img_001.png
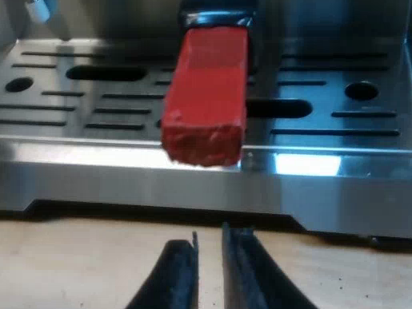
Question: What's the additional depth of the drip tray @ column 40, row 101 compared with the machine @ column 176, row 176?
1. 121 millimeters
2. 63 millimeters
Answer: 2.

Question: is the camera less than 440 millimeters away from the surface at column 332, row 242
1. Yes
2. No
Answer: 1.

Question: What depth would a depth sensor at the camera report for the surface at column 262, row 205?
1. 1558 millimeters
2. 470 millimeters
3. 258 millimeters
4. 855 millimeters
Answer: 3.

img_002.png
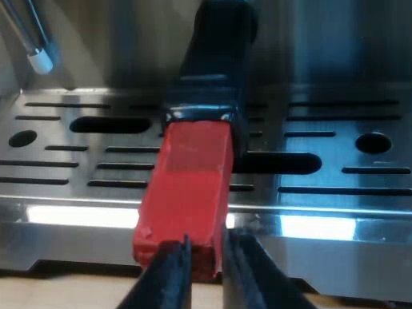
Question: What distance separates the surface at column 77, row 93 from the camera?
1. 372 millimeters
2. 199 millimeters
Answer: 1.

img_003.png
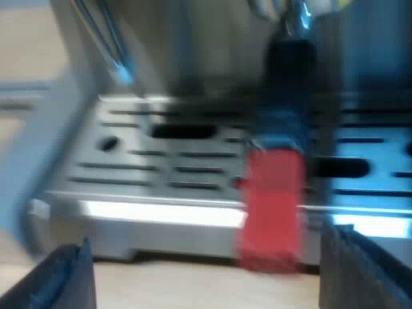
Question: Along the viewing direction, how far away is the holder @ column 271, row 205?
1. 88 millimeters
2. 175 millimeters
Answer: 2.

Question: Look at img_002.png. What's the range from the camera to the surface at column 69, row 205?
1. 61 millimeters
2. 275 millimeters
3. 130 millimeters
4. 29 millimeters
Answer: 2.

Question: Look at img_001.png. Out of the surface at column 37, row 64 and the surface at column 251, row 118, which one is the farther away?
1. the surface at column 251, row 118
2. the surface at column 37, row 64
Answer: 2.

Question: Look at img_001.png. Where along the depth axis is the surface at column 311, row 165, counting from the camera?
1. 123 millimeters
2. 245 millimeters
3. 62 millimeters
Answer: 2.

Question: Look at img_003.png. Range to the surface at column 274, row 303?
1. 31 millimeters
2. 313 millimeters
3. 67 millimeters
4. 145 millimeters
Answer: 2.

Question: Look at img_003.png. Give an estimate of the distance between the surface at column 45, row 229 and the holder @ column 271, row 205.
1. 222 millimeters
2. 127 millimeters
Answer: 1.

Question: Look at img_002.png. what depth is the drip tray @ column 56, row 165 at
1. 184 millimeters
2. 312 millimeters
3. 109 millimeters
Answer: 2.

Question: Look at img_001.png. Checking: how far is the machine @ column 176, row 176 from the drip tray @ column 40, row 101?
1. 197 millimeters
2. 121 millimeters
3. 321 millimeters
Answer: 2.

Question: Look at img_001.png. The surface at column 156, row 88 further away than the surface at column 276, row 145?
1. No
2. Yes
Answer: 2.

